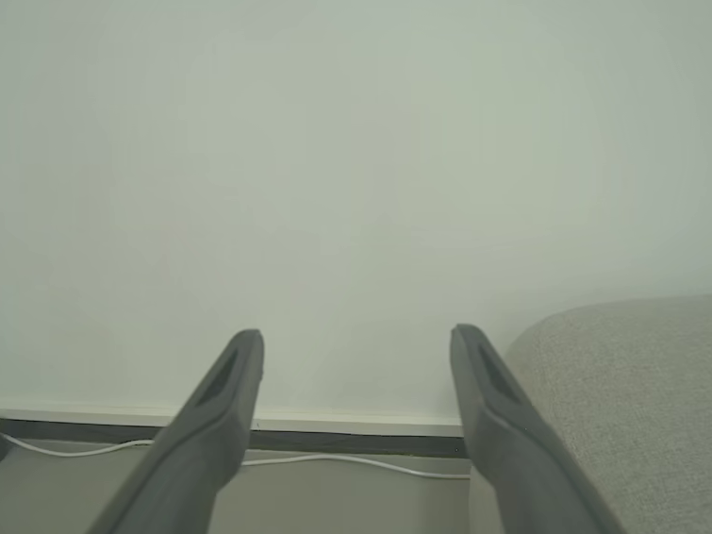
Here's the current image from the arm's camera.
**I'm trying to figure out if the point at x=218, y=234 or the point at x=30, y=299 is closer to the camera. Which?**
point at x=218, y=234

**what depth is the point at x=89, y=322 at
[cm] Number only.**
64.5

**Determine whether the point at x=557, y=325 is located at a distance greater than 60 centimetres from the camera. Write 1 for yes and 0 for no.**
0

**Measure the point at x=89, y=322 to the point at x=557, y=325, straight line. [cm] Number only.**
60.6

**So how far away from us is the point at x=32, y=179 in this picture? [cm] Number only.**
55.1

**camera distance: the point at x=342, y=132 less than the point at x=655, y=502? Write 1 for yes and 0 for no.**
0

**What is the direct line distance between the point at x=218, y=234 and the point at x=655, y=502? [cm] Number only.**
48.5

